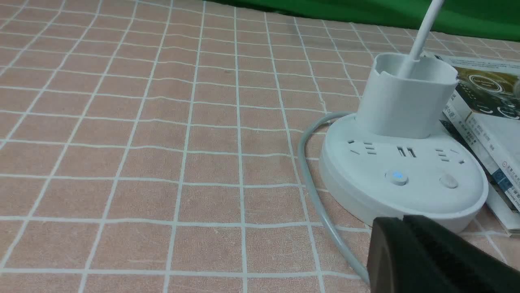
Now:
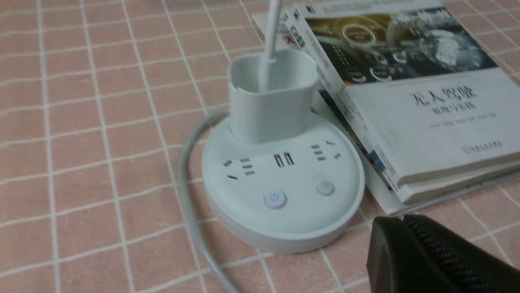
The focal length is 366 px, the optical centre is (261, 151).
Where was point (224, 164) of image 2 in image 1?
[348, 142]
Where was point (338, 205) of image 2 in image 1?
[462, 199]
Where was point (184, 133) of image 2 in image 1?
[305, 124]
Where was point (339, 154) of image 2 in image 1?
[463, 161]
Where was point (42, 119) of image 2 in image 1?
[190, 89]
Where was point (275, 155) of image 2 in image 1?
[398, 147]
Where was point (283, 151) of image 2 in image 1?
[406, 146]
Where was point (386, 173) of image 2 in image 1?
[510, 192]
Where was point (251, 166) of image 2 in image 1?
[373, 149]
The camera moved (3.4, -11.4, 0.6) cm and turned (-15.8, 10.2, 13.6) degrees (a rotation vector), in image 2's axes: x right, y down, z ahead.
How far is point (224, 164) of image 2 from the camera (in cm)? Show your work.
Match in image 1: (348, 142)
Lens distortion: small
Without the rotation = (348, 142) rotated by (15.8, -10.2, -13.6) degrees = (267, 26)
Shift in y = 26 - 164 = -138 px
Pixels from centre = 26 - 151 = -125 px
Depth = (focal length * move down - pixels from centre * move ahead) / shift = (366 * (-11.4) - (-125) * 0.6) / (-138) = (-4172.4 - (-75)) / (-138) = -4097.4 / (-138) = 29.7 cm
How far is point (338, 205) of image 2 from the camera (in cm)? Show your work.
Match in image 1: (462, 199)
Lens distortion: small
Without the rotation = (462, 199) rotated by (15.8, -10.2, -13.6) degrees = (381, 60)
Shift in y = 60 - 205 = -145 px
Pixels from centre = 60 - 151 = -91 px
Depth = (focal length * move down - pixels from centre * move ahead) / shift = (366 * (-11.4) - (-91) * 0.6) / (-145) = (-4172.4 - (-54.6)) / (-145) = -4117.8 / (-145) = 28.4 cm
